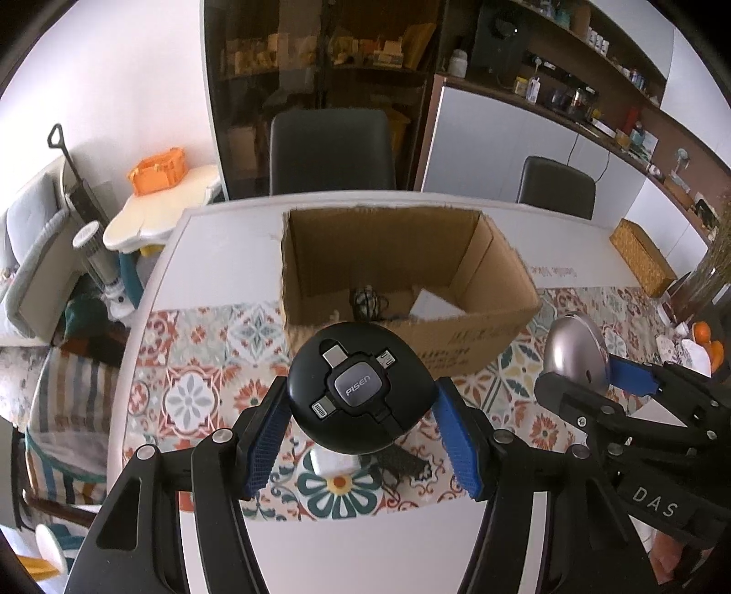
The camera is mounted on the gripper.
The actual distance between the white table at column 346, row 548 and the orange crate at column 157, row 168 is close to 1.513 m.
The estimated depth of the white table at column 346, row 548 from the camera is 0.214 m.
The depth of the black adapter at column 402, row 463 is 0.253 m.
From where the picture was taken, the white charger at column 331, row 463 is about 0.232 m away.
